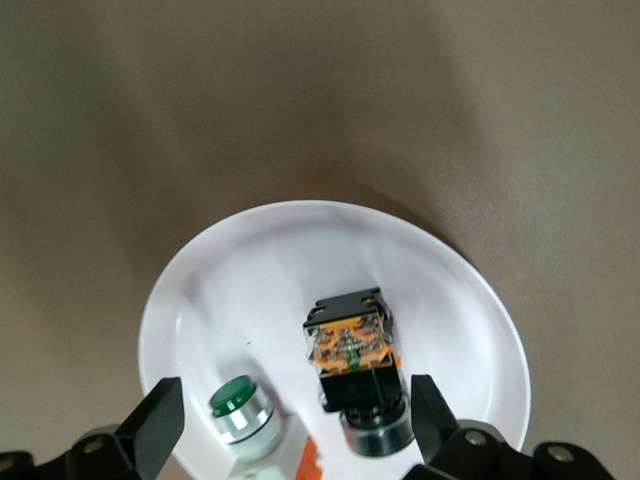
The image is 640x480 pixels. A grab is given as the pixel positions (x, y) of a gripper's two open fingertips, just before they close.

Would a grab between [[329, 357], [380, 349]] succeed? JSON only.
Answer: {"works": false, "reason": "finger_hits_object"}

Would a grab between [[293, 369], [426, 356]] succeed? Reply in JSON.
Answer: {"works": true}

